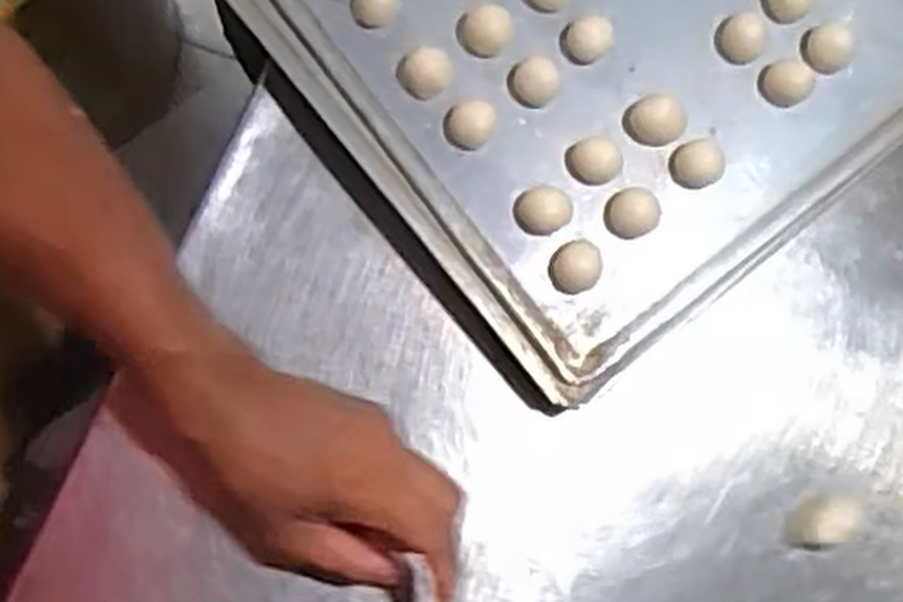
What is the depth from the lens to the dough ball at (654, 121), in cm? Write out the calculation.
Edge pixels: (622, 120), (686, 120)
Physical size parallel to the image plane ≈ 3.4 cm
Size in the image = 686 - 622 = 64 px
Focal length ≈ 1060 px
Depth = focal length · physical size / size in the image = 1060 · 3.4 / 64 = 56.3 cm
